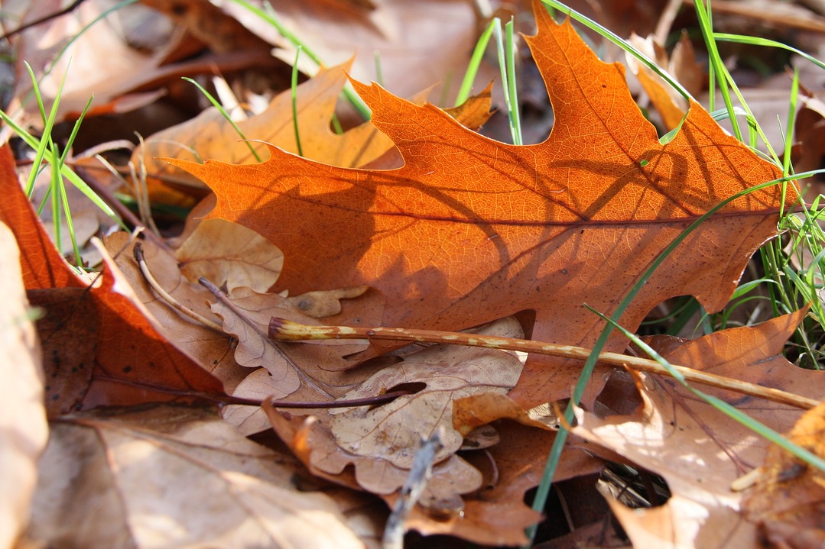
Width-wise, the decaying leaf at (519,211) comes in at 3.3 inches.
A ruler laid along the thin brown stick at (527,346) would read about 4.4 inches.
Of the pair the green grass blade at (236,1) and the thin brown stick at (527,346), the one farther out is the green grass blade.
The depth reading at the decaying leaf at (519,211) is 6.9 inches.
